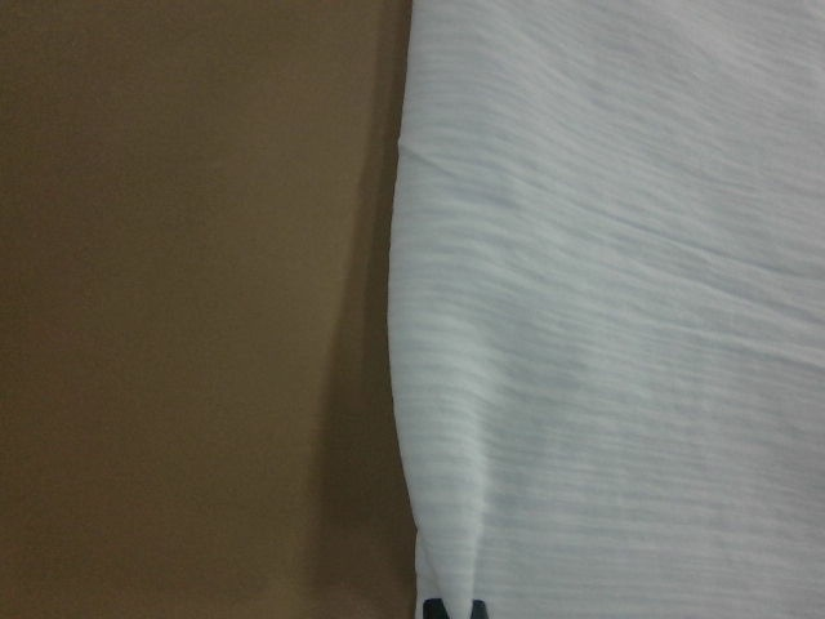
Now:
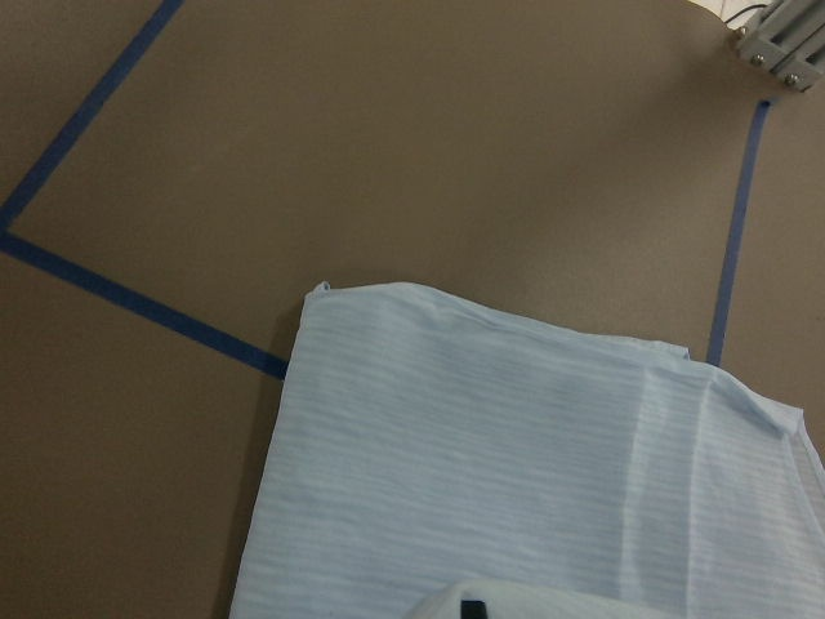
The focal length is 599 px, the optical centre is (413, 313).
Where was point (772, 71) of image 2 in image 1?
out of view
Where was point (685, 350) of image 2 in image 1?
out of view
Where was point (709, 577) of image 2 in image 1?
out of view
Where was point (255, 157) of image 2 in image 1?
out of view
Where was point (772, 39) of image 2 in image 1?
out of view
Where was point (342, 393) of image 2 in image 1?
out of view
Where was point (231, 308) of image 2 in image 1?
out of view
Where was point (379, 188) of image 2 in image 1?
out of view
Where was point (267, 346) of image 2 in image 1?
out of view
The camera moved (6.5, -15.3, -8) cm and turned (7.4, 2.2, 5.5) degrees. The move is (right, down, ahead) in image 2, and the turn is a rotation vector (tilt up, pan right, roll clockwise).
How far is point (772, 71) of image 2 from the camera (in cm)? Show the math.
Match in image 1: out of view, so can't triangulate
Estimated depth ≈ 46.8 cm
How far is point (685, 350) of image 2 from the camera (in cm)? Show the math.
Match in image 1: out of view, so can't triangulate
Estimated depth ≈ 37.4 cm
